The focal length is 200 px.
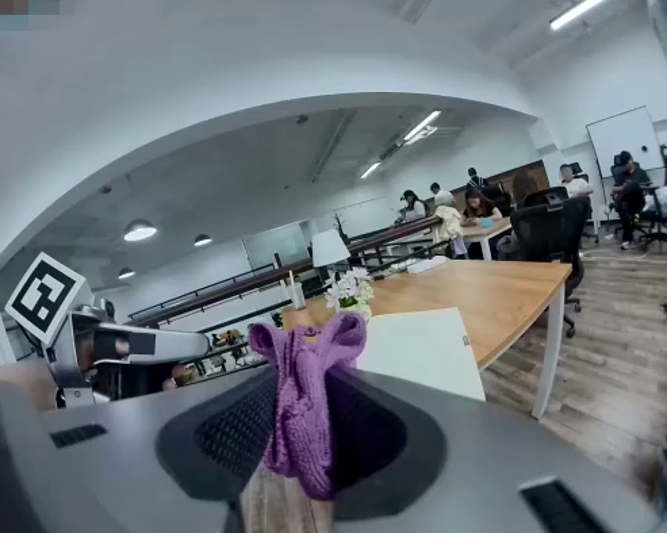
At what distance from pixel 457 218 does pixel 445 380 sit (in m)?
1.775

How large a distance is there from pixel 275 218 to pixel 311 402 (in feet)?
19.738

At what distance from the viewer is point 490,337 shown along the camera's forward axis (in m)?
0.418

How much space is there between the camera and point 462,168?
4420 mm

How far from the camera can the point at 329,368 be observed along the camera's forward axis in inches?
4.01

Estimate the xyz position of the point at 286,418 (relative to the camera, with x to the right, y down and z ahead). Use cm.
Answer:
(-2.2, 7.8, 8.8)

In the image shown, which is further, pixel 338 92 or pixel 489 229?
pixel 489 229

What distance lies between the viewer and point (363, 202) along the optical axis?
6.483m

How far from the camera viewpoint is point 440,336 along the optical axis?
16.29 inches

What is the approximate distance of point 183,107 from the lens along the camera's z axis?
1021 mm

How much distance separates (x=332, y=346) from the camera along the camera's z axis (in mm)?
113

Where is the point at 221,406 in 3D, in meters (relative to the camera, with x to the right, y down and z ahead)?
(-0.041, 0.053, 0.061)

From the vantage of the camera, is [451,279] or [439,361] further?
[451,279]

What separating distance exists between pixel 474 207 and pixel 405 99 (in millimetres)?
1520

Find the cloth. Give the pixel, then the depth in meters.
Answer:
(307, 397), 0.094 meters

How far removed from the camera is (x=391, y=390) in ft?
0.260

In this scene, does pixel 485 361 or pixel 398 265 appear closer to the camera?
pixel 485 361

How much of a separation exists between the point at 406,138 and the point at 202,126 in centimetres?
503.1
